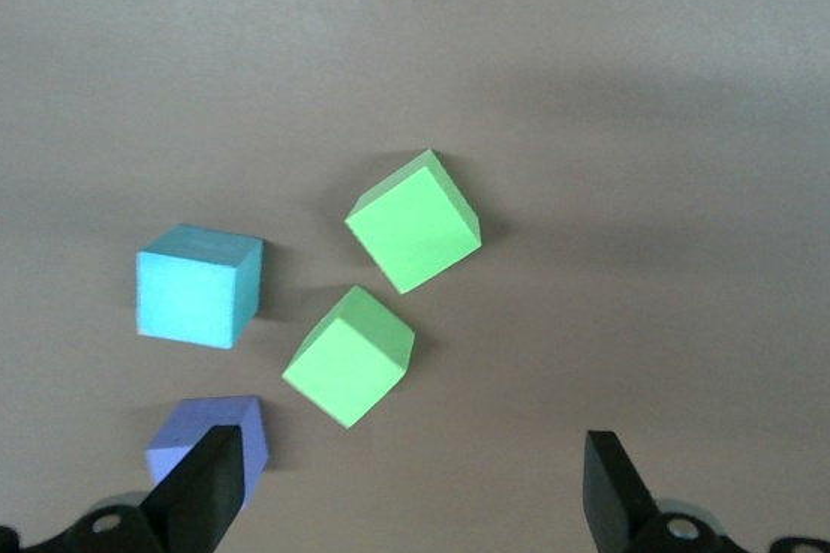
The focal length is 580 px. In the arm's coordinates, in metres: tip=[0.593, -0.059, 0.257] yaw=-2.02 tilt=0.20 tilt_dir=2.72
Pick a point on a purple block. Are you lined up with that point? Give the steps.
Purple block: pixel (192, 420)
Spot straight below the gripper: (432, 248)
Offset right in the image ≈ -0.185 m
Offset up in the image ≈ -0.143 m
Image right, in the arm's axes = (cos(yaw), sin(yaw)) = (cos(-2.02), sin(-2.02)) = (-0.434, -0.901)
Image up, in the arm's axes = (-sin(yaw), cos(yaw)) = (0.901, -0.434)
Move = offset right · image right + offset up · image up = -0.185 · (-0.434, -0.901) + (-0.143) · (0.901, -0.434) = (-0.049, 0.229) m
New position = tip + move = (0.593, -0.059) + (-0.049, 0.229) = (0.544, 0.170) m
Distance to move = √((-0.049)² + 0.229²) = 0.234 m
Lined up (within 0.02 m)? 0.234 ≥ 0.02, so no
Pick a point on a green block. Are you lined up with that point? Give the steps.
Green block: pixel (351, 360)
Spot straight below the gripper: (432, 248)
Offset right in the image ≈ -0.055 m
Offset up in the image ≈ -0.077 m
Image right, in the arm's axes = (cos(yaw), sin(yaw)) = (cos(-2.02), sin(-2.02)) = (-0.434, -0.901)
Image up, in the arm's axes = (-sin(yaw), cos(yaw)) = (0.901, -0.434)
Move = offset right · image right + offset up · image up = -0.055 · (-0.434, -0.901) + (-0.077) · (0.901, -0.434) = (-0.046, 0.083) m
New position = tip + move = (0.593, -0.059) + (-0.046, 0.083) = (0.547, 0.024) m
Distance to move = √((-0.046)² + 0.083²) = 0.095 m
Lined up (within 0.02 m)? 0.095 ≥ 0.02, so no
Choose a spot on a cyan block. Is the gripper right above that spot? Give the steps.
Cyan block: pixel (198, 275)
Spot straight below the gripper: (432, 248)
Offset right in the image ≈ -0.147 m
Offset up in the image ≈ -0.014 m
Image right, in the arm's axes = (cos(yaw), sin(yaw)) = (cos(-2.02), sin(-2.02)) = (-0.434, -0.901)
Image up, in the arm's axes = (-sin(yaw), cos(yaw)) = (0.901, -0.434)
Move = offset right · image right + offset up · image up = -0.147 · (-0.434, -0.901) + (-0.014) · (0.901, -0.434) = (0.051, 0.139) m
New position = tip + move = (0.593, -0.059) + (0.051, 0.139) = (0.644, 0.080) m
Distance to move = √(0.051² + 0.139²) = 0.148 m
Lined up (within 0.02 m)? 0.148 ≥ 0.02, so no
